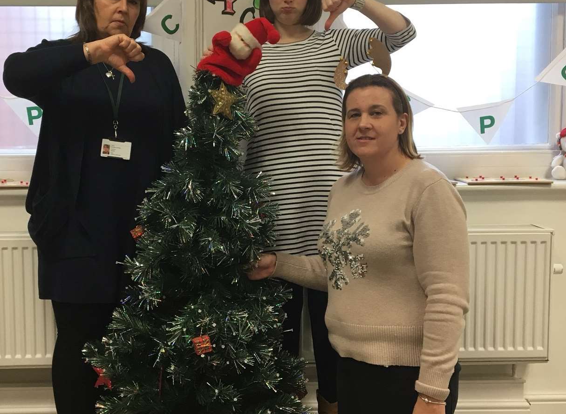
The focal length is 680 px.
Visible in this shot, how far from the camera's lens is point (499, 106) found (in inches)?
93.8

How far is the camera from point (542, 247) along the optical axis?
2.24 meters

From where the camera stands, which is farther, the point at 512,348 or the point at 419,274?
the point at 512,348

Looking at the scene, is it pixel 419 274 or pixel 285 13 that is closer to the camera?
pixel 419 274

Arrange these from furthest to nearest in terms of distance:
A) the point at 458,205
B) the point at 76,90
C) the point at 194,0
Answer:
the point at 194,0
the point at 76,90
the point at 458,205

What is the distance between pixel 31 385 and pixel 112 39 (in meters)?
1.33

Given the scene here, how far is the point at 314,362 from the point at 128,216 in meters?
0.88

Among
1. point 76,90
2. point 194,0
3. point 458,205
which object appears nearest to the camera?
point 458,205

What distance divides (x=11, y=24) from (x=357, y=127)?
1.49 m

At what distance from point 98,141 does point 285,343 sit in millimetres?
793

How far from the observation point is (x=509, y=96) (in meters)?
2.58

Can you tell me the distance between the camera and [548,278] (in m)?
2.26

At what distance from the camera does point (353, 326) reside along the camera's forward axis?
1.57 metres

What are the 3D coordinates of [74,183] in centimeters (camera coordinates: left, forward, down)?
(56, 179, -6)

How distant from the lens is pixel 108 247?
5.96ft

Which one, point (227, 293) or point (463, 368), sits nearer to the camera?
point (227, 293)

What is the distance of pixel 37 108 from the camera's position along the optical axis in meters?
2.29

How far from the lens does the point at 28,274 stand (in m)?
2.15

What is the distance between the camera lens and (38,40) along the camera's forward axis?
2.42 meters

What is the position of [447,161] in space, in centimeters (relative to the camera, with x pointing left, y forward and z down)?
(-60, 251, -17)

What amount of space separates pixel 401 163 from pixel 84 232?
85 centimetres

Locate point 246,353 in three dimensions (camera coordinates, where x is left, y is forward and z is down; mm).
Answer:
(92, 1672, 367)

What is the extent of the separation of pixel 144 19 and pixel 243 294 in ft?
2.82
